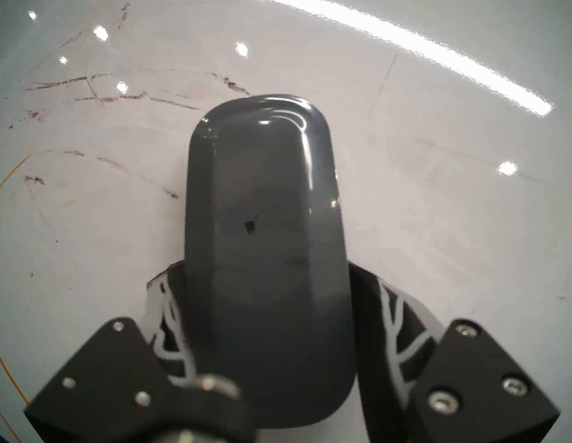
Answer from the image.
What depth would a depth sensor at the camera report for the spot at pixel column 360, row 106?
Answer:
about 130 mm
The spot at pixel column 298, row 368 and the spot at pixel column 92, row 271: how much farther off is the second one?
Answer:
about 23 mm
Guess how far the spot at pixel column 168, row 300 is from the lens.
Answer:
about 91 mm
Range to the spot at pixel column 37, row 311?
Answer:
about 120 mm
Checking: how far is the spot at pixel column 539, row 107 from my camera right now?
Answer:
about 122 mm
